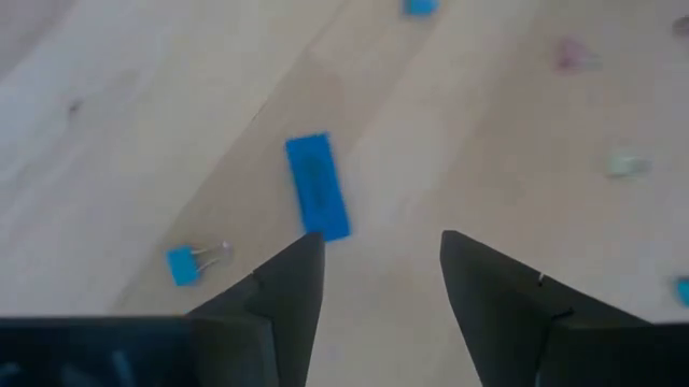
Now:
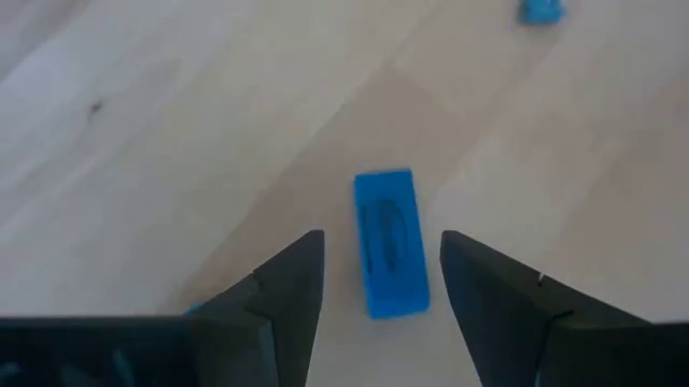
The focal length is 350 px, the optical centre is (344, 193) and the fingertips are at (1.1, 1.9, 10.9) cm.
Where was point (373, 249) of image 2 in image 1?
[304, 194]
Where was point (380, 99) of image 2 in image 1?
[302, 80]
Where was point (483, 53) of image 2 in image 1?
[379, 40]
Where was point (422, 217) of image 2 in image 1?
[338, 168]
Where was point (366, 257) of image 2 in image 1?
[300, 200]
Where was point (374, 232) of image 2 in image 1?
[302, 181]
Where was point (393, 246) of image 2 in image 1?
[319, 190]
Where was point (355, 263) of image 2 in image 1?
[292, 205]
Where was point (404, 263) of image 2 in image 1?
[328, 202]
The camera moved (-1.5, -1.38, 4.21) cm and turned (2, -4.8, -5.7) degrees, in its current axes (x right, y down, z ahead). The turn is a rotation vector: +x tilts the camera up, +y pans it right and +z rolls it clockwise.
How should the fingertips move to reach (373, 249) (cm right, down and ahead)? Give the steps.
Same point in image 1: (304, 194)
Lens distortion: small
Without the rotation = (304, 194) rotated by (-2, 4.8, 5.7) degrees = (333, 204)
Parallax in y = 204 - 249 = -45 px
Pixels from centre = 204 - 193 = 11 px
Depth = (focal length · move down - pixels from centre · move ahead) / parallax = (350 · (-1.38) - 11 · 4.21) / (-45) = (-483 - 46.31) / (-45) = -529.31 / (-45) = 11.8 cm
Right of the camera = (x - centre x) · depth / focal length = (373 - 344) · 11.8 / 350 = 1.0 cm
Down from the camera = (y - centre y) · depth / focal length = (249 - 193) · 11.8 / 350 = 1.9 cm
From the fingertips = (right, down, depth) - fingertips = (1.0, 1.9, 11.8) - (1.1, 1.9, 10.9) = (-0.1, 0.0, 0.9) cm
Between the fingers? maybe
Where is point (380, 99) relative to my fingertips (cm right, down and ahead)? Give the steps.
Same point in image 1: (302, 80)
Lens distortion: small
Without the rotation = (302, 80) rotated by (-2, 4.8, 5.7) degrees = (342, 92)
Parallax in x = 342 - 380 = -38 px
Pixels from centre = 342 - 344 = -2 px
Depth = (focal length · move right - pixels from centre · move ahead) / parallax = (350 · (-1.5) - (-2) · 4.21) / (-38) = (-525 - (-8.42)) / (-38) = -516.58 / (-38) = 13.6 cm
Right of the camera = (x - centre x) · depth / focal length = (380 - 344) · 13.6 / 350 = 1.4 cm
Down from the camera = (y - centre y) · depth / focal length = (99 - 193) · 13.6 / 350 = -3.7 cm
From the fingertips = (right, down, depth) - fingertips = (1.4, -3.7, 13.6) - (1.1, 1.9, 10.9) = (0.3, -5.6, 2.7) cm
Between the fingers? no
